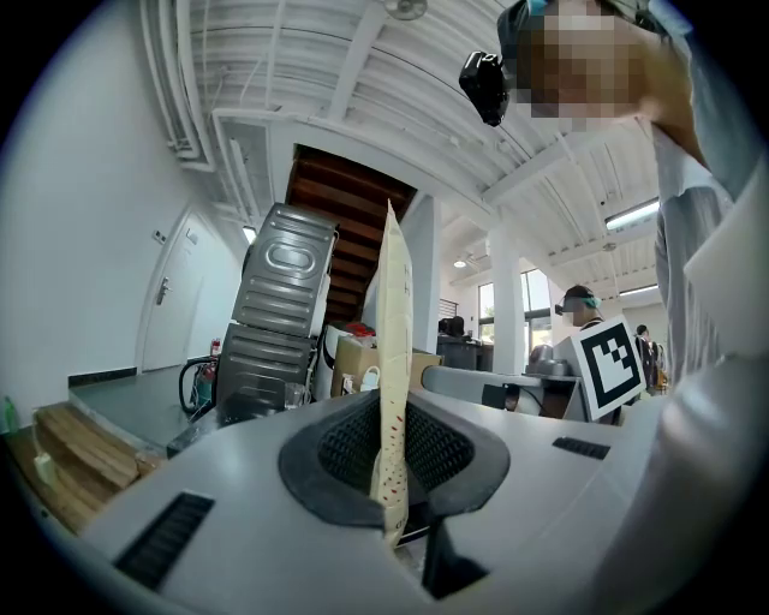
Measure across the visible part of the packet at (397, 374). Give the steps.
Physical span ≈ 1.6 cm
Endpoints: (378, 374), (410, 375)
Apparent span = √((410 − 378)² + (375 − 374)²) = 32 px
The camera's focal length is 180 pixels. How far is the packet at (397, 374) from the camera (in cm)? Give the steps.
Distance = focal length × physical span / apparent span = 180 × 1.6 / 32 = 9.0 cm
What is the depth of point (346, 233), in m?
2.082
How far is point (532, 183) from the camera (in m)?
1.284
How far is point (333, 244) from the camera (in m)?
1.242
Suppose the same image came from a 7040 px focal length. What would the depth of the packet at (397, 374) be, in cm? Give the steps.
Distance = focal length × physical span / apparent span = 7040 × 1.6 / 32 = 352.0 cm
